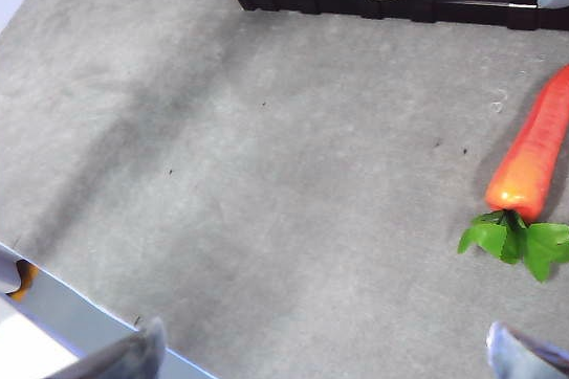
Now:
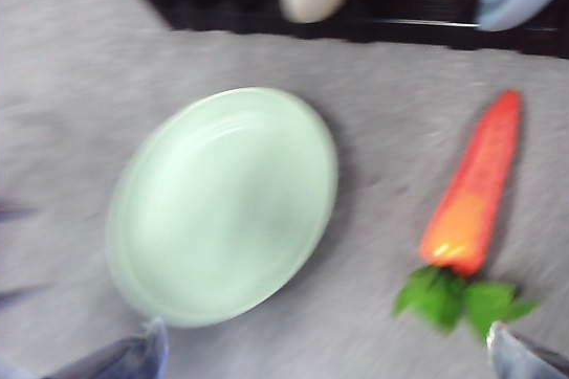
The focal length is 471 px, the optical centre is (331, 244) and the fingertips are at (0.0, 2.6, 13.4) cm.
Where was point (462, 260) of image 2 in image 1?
[524, 208]
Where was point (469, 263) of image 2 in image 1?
[530, 210]
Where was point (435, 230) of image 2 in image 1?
[499, 181]
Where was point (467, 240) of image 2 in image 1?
[529, 191]
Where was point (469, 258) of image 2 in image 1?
[530, 206]
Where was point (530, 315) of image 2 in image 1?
out of view
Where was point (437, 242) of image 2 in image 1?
[501, 191]
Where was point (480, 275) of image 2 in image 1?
[540, 222]
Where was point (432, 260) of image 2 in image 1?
[495, 208]
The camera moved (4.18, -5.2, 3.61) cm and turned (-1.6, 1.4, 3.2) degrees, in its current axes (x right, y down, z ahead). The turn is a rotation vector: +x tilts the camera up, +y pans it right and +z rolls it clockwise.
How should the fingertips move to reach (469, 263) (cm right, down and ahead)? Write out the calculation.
Match in image 1: (530, 210)
Lens distortion: small
With the camera's turn undone = (530, 210) rotated by (1.6, -1.4, -3.2) degrees = (515, 186)
Parallax in y = 186 - 263 = -77 px
Pixels from centre = 186 - 244 = -58 px
Depth = (focal length × move down - pixels from centre × move ahead) / parallax = (471 × (-5.2) - (-58) × 3.61) / (-77) = (-2449.2 - (-209.38)) / (-77) = -2239.82 / (-77) = 29.1 cm
Right of the camera = (x - centre x) × depth / focal length = (469 - 331) × 29.1 / 471 = 8.5 cm
Down from the camera = (y - centre y) × depth / focal length = (263 - 244) × 29.1 / 471 = 1.2 cm
From the fingertips = (right, down, depth) - fingertips = (8.5, 1.2, 29.1) - (0.0, 2.6, 13.4) = (8.5, -1.4, 15.7) cm
Between the fingers? no
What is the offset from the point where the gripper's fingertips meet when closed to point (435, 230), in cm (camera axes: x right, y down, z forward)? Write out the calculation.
Match in image 1: (499, 181)
Lens distortion: small
With the camera's turn undone = (499, 181) rotated by (1.6, -1.4, -3.2) degrees = (483, 159)
Parallax in y = 159 - 230 = -71 px
Pixels from centre = 159 - 244 = -85 px
Depth = (focal length × move down - pixels from centre × move ahead) / parallax = (471 × (-5.2) - (-85) × 3.61) / (-71) = (-2449.2 - (-306.85)) / (-71) = -2142.35 / (-71) = 30.2 cm
Right of the camera = (x - centre x) × depth / focal length = (435 - 331) × 30.2 / 471 = 6.7 cm
Down from the camera = (y - centre y) × depth / focal length = (230 - 244) × 30.2 / 471 = -0.9 cm
From the fingertips = (right, down, depth) - fingertips = (6.7, -0.9, 30.2) - (0.0, 2.6, 13.4) = (6.7, -3.5, 16.8) cm
Between the fingers? no
